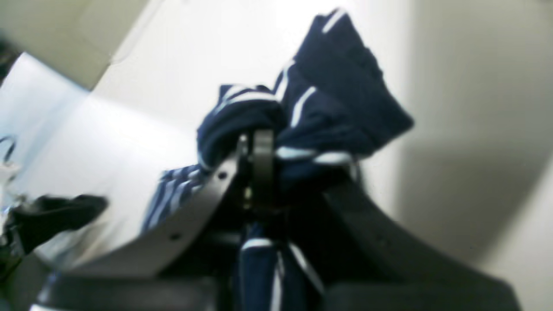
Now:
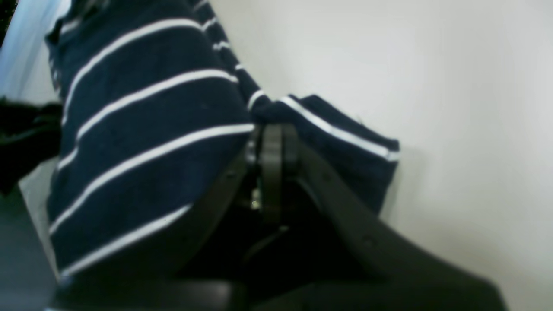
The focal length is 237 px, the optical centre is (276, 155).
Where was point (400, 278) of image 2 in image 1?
on the gripper
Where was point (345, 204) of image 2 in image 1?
on the gripper
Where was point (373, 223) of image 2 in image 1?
on the gripper
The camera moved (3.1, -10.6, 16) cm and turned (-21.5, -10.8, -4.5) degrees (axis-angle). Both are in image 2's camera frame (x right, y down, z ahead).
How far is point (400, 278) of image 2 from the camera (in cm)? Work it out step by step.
Match in image 1: it moves with the camera, so can't triangulate
Depth ≈ 4.8 cm
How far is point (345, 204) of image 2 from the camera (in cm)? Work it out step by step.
Match in image 1: it moves with the camera, so can't triangulate
Depth ≈ 7.0 cm
